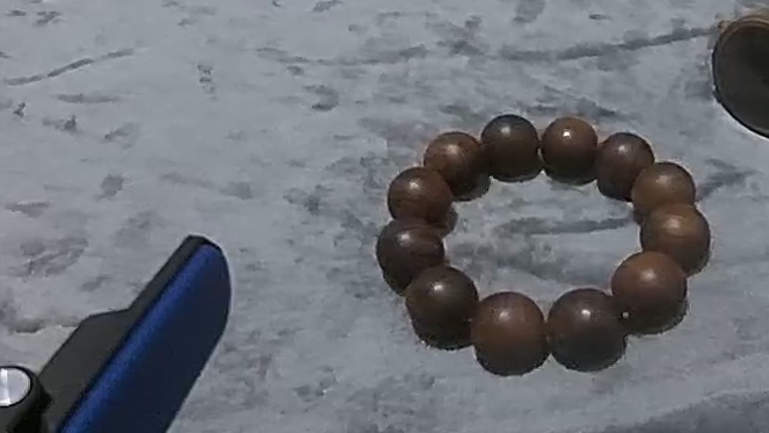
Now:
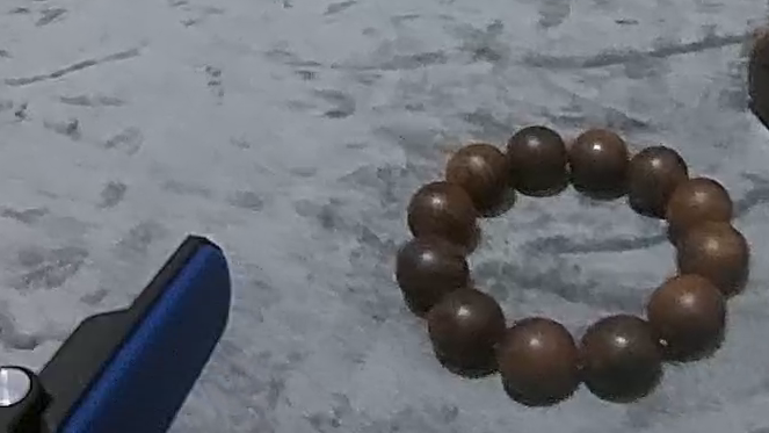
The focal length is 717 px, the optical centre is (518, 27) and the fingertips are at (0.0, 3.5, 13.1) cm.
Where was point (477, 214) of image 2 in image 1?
[453, 198]
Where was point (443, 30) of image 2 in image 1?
[425, 27]
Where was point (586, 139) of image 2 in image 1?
[556, 127]
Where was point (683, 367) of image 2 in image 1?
[646, 338]
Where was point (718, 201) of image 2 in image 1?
[681, 184]
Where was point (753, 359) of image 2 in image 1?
[713, 331]
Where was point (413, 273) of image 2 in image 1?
[392, 253]
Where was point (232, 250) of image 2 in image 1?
[229, 243]
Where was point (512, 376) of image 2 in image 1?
[484, 347]
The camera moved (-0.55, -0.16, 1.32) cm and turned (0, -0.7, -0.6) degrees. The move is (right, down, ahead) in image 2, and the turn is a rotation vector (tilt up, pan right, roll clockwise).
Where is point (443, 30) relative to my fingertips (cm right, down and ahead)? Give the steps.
Match in image 1: (425, 27)
Lens distortion: small
Corrected for the turn = (425, 27) rotated by (0, 0.7, 0.6) degrees = (434, 26)
Shift in x = 434 - 443 = -9 px, too small to triangulate
Estimated depth ≈ 29.3 cm
Right of the camera = (x - centre x) · depth / focal length = (443 - 518) · 29.3 / 717 = -3.1 cm
Down from the camera = (y - centre y) · depth / focal length = (30 - 27) · 29.3 / 717 = 0.1 cm
From the fingertips = (right, down, depth) - fingertips = (-3.1, 0.1, 29.3) - (0.0, 3.5, 13.1) = (-3.1, -3.4, 16.2) cm
Between the fingers? no
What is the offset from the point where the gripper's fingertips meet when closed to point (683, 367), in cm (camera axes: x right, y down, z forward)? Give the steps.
Match in image 1: (646, 338)
Lens distortion: too large to triangulate
Estimated depth ≈ 15.5 cm
Right of the camera ≈ 4.0 cm
Down from the camera ≈ 8.2 cm
From the fingertips = (right, down, depth) - fingertips = (4.0, 8.2, 15.5) - (0.0, 3.5, 13.1) = (4.0, 4.7, 2.4) cm
Between the fingers? no
